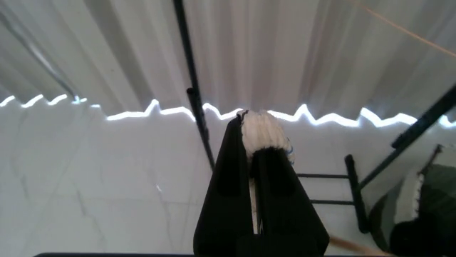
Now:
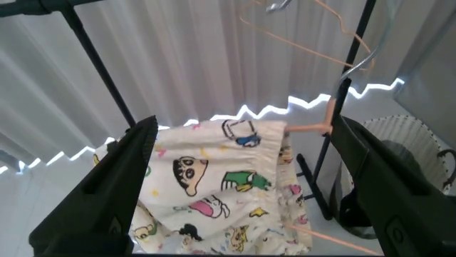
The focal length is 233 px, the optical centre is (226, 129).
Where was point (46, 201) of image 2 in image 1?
[94, 135]
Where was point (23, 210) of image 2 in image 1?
[74, 138]
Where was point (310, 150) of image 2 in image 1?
[362, 154]
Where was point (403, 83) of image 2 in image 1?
out of view
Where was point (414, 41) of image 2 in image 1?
out of view
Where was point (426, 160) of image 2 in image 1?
out of view
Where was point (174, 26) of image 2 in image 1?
out of view
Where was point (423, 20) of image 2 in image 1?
out of view
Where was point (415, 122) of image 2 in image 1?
out of view
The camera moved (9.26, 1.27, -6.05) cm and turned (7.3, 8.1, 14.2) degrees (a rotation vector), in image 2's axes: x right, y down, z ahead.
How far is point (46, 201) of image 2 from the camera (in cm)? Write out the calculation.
Match in image 1: (94, 135)
Lens distortion: small
Corrected for the turn = (94, 135) rotated by (-7.3, -8.1, -14.2) degrees = (53, 208)
Parallax in x = 53 − 46 = 7 px, too small to triangulate
Depth ≈ 135.9 cm
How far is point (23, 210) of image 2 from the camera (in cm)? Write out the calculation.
Match in image 1: (74, 138)
Lens distortion: small
Corrected for the turn = (74, 138) rotated by (-7.3, -8.1, -14.2) degrees = (29, 218)
Parallax in y = 218 − 210 = 8 px, too small to triangulate
Depth ≈ 132.7 cm
